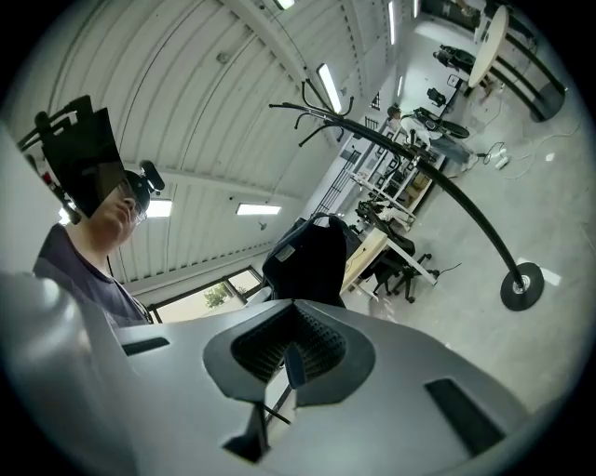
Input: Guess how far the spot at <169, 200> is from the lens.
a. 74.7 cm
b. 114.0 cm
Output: b
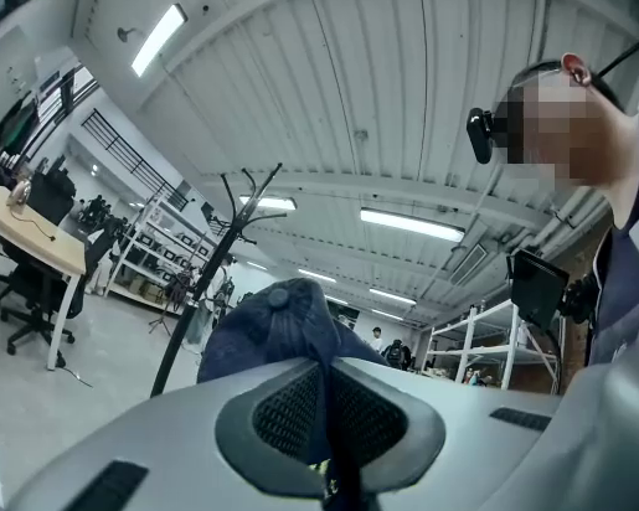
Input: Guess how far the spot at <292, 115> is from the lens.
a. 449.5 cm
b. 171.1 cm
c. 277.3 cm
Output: b
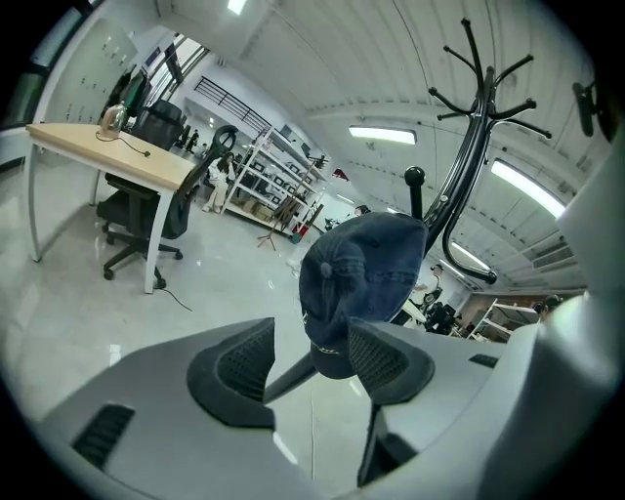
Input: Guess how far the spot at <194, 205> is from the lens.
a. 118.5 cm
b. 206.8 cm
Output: b
